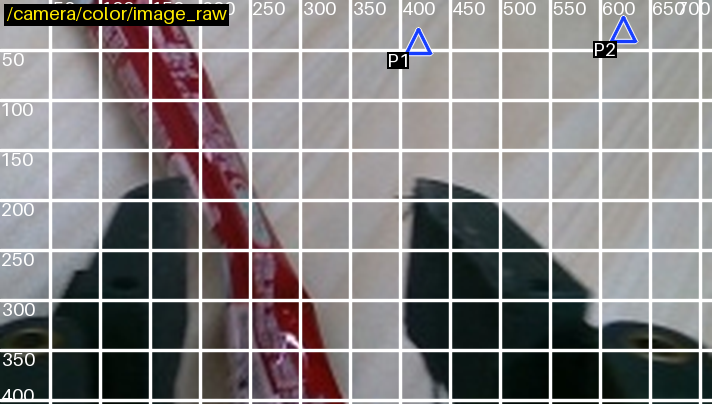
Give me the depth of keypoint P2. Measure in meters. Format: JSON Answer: {"result_m": 0.194}
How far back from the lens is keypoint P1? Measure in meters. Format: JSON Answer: {"result_m": 0.172}
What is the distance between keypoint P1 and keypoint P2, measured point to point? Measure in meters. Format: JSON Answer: {"result_m": 0.060}
